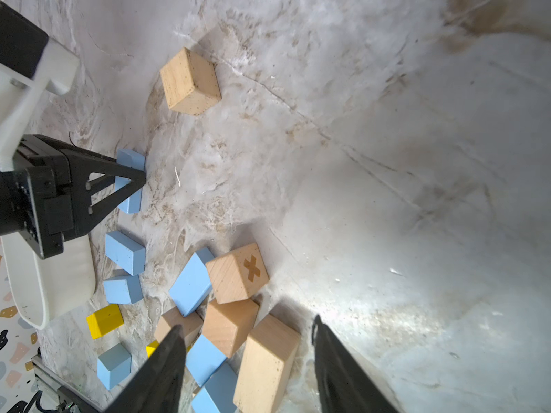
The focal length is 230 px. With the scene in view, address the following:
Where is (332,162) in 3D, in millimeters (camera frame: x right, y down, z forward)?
(34, -25, 148)

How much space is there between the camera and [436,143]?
0.125 meters

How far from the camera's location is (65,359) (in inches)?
16.85

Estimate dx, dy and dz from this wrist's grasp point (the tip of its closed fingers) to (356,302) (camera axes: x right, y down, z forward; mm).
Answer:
(60, 6, 57)

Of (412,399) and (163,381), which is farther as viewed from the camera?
(412,399)

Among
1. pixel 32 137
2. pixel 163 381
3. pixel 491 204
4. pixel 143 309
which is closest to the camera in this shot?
pixel 163 381

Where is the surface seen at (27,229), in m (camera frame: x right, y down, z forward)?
(-0.184, 0.016, 0.152)

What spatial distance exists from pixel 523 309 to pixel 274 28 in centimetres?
19.4

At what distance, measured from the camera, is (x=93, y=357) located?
35.7cm

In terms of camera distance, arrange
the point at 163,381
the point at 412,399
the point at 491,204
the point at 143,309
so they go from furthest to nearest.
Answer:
the point at 143,309 → the point at 412,399 → the point at 491,204 → the point at 163,381

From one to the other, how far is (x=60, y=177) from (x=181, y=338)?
15.2 cm

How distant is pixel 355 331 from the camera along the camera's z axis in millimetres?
154

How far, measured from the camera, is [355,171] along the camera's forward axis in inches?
5.62

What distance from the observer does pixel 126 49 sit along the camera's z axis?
0.226m

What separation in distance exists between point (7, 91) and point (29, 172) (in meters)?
0.050

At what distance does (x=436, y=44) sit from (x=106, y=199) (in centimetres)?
25.5

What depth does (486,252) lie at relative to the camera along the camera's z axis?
0.400 feet

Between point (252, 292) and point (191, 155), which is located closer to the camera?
point (252, 292)

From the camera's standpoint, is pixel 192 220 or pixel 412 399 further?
pixel 192 220

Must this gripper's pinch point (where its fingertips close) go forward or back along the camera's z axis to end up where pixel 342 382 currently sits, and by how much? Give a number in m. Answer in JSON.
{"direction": "back", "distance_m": 0.024}

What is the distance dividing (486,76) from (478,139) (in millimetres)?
25

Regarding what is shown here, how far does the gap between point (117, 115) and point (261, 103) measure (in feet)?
0.625

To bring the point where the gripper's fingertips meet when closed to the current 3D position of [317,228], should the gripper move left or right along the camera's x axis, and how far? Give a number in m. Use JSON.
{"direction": "right", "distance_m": 0.037}

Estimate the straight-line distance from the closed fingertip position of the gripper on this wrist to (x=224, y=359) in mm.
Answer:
125

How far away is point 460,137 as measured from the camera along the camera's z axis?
0.120m

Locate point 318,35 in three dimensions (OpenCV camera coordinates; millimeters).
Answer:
(25, -96, 143)

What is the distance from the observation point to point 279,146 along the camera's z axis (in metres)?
0.162
